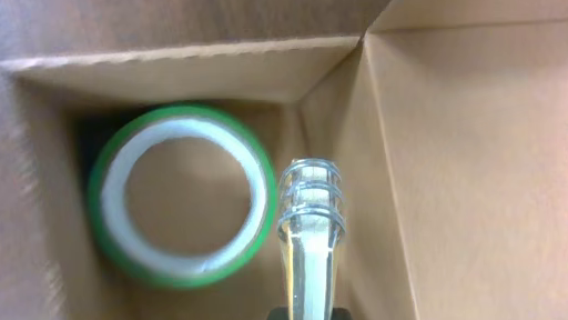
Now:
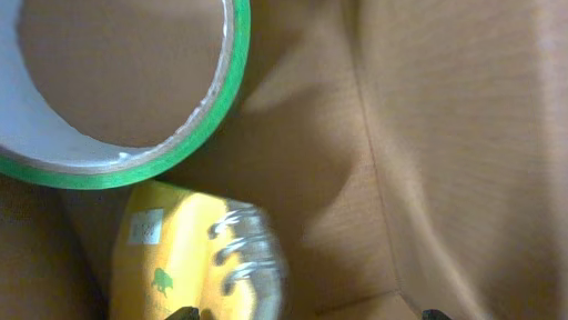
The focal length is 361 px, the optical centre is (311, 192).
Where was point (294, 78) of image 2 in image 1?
hidden
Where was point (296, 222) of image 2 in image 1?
hidden
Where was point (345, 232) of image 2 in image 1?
out of view
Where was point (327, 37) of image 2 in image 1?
hidden
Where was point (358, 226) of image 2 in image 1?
hidden
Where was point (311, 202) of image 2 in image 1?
hidden
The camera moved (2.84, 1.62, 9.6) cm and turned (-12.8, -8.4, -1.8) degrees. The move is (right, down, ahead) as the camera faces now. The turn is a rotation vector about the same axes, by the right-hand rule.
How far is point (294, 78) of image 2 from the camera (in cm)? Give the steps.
Match in image 1: hidden, so can't triangulate
Estimated depth ≈ 15.1 cm
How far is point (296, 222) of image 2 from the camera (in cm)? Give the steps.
Match in image 1: hidden, so can't triangulate
Estimated depth ≈ 16.4 cm
